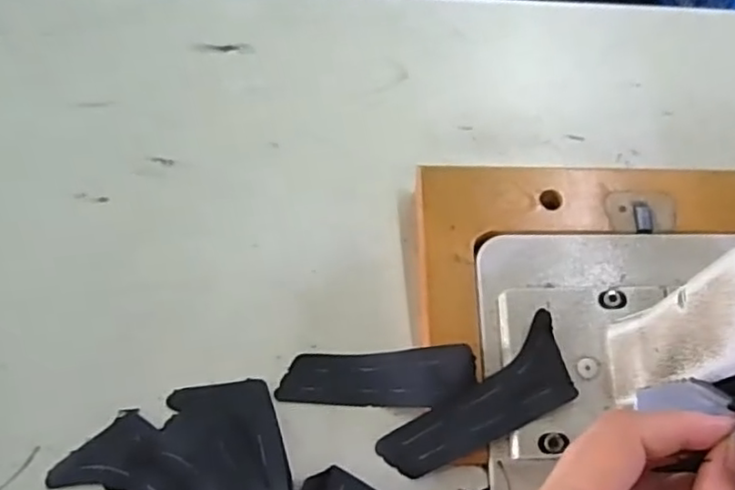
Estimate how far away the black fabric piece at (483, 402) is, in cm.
36.9
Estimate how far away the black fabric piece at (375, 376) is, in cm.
37.9
